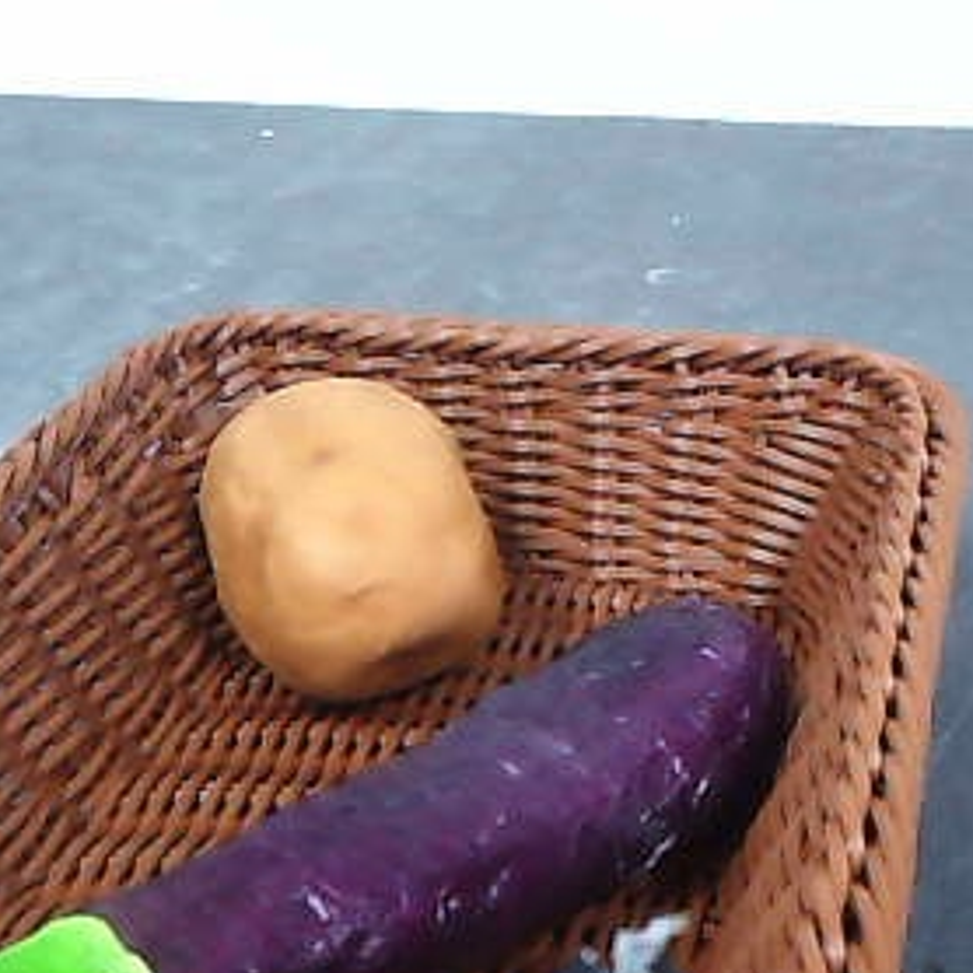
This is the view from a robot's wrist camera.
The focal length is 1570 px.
### Copying the photo's arrangement of the eggplant and the potato onto a shelf, which side would the potato occupy, right or left?
Left

### If this photo were turned upside down, which would then appear higher in it: the eggplant or the potato?
The eggplant

### If the two vertical halves of the frame changed places, would the part of the brown wicker basket at column 22, row 722 be found to the right of the centre line?
Yes

### A person faces the camera. To push the potato toward the eggplant, which way should they slide it, their right or left?
Left

